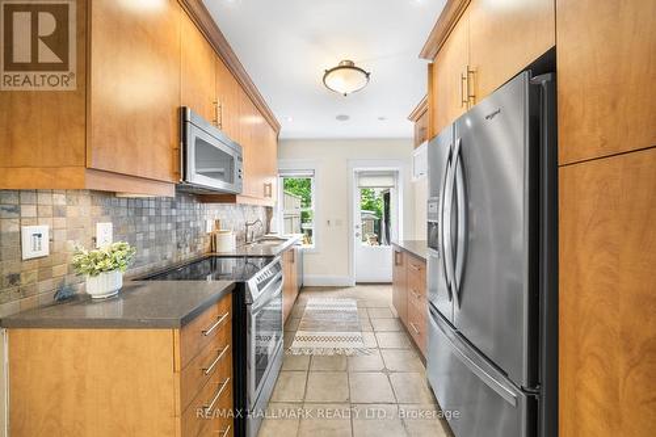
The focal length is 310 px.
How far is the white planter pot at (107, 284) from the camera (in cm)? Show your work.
Edge pixels: (85, 288), (123, 281)
Actual size ≈ 15.8 cm
Apparent size = √((123 - 85)² + (288 - 281)²) = 39 px
Depth = focal length · actual size / apparent size = 310 · 15.8 / 39 = 125.6 cm
